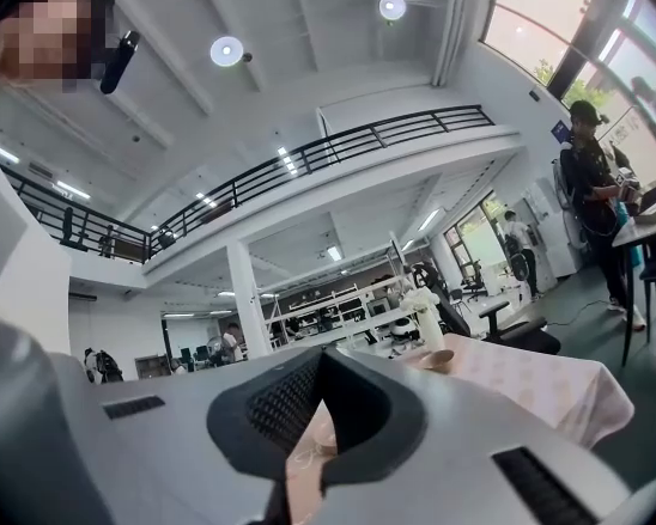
<question>Please verify whether the lens is less than 10 feet from the surface at [272, 207].</question>
<answer>yes</answer>
<question>Let me know the depth of the surface at [425, 132]. Roughly is fine. Reply in plain English.</question>
<answer>About 8 feet from the camera.</answer>
<question>From the camera's point of view, which is nearer: the surface at [329, 120] or the surface at [304, 217]? Reply in plain English.</question>
<answer>Pretty sure it's the surface at [304, 217].</answer>
<question>Can you tell me which is farther away, the surface at [311, 96] or the surface at [201, 237]? Reply in plain English.</question>
<answer>It's the surface at [311, 96].</answer>
